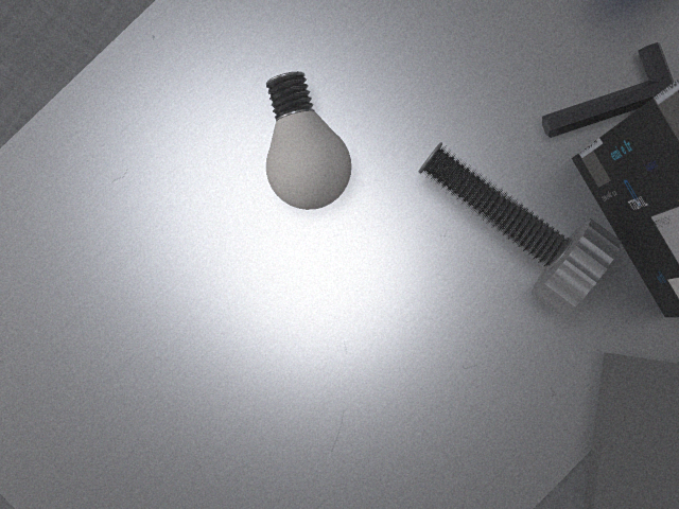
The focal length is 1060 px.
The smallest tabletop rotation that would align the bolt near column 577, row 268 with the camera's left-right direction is 37°.
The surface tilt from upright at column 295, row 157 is 74°.
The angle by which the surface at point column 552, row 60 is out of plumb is 90°.
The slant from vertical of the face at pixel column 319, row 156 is 73°.
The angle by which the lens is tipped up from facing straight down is 4°.
